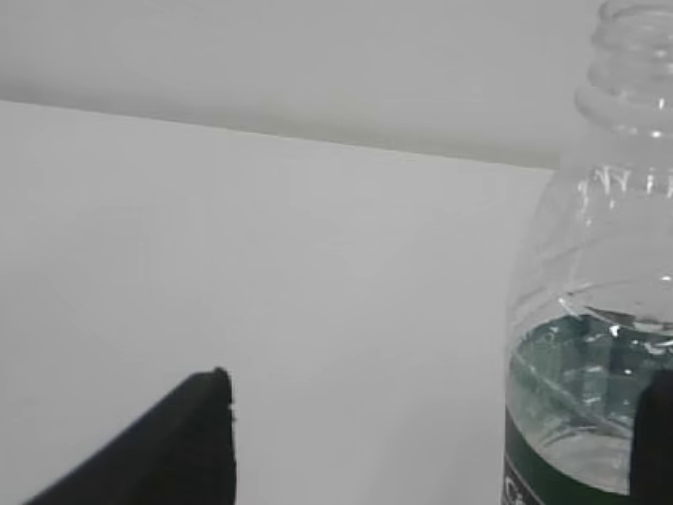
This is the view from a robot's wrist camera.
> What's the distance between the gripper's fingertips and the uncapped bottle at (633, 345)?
6.1 cm
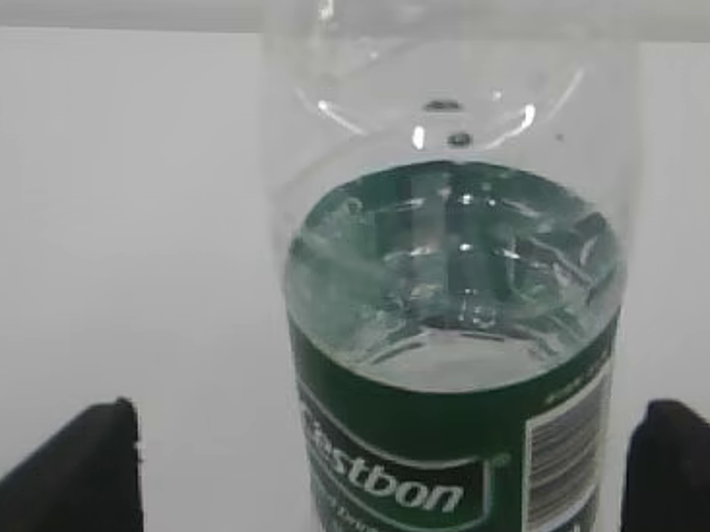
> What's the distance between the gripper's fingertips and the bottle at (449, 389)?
2.2 cm
